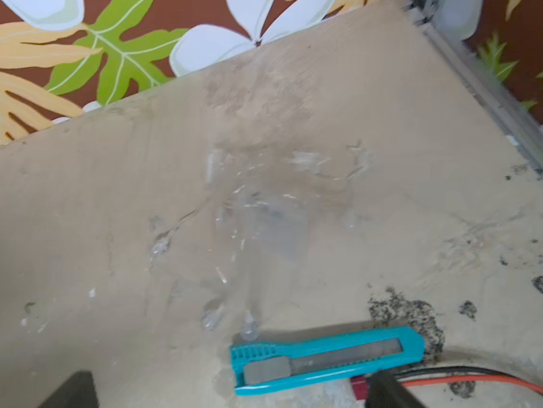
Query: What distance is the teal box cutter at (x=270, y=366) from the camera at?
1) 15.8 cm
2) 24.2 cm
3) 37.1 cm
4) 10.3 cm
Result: 2
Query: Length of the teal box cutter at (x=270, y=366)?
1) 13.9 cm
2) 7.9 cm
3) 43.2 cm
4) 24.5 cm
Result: 1
